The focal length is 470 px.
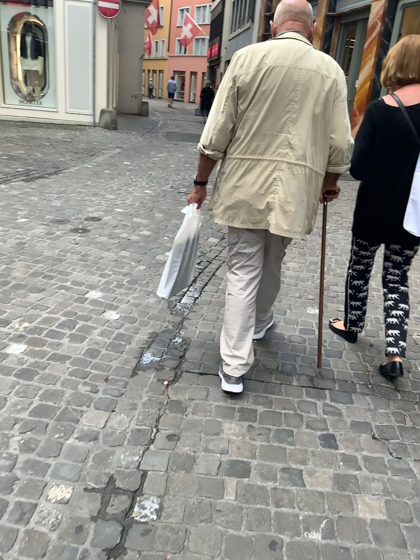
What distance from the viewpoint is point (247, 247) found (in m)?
2.08

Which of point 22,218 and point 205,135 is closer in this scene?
point 205,135

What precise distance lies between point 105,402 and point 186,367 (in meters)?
0.46

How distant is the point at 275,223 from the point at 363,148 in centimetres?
57

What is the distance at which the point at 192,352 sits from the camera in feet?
8.05

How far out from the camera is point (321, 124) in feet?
6.24

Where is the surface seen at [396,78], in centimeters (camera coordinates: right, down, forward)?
(81, -84, 202)

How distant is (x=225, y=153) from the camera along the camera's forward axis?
6.47ft

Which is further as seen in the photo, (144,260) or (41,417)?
(144,260)

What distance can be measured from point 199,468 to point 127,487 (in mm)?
265

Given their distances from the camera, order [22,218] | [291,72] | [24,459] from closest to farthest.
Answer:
[24,459], [291,72], [22,218]

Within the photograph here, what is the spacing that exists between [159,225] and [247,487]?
3.16 metres

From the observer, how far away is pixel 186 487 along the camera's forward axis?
161 centimetres

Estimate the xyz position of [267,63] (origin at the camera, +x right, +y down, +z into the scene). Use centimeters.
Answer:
(22, -81, 180)

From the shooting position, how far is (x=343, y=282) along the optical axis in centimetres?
254

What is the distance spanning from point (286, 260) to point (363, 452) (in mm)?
2220

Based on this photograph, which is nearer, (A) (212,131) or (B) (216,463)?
(B) (216,463)

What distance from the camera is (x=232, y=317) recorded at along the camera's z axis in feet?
6.88

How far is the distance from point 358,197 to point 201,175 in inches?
29.3

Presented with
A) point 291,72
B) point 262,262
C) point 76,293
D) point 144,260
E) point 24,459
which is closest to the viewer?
point 24,459

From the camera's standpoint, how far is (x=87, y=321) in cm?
264

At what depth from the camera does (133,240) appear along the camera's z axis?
401 centimetres

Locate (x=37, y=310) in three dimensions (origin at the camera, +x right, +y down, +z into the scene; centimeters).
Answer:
(-99, 21, 268)
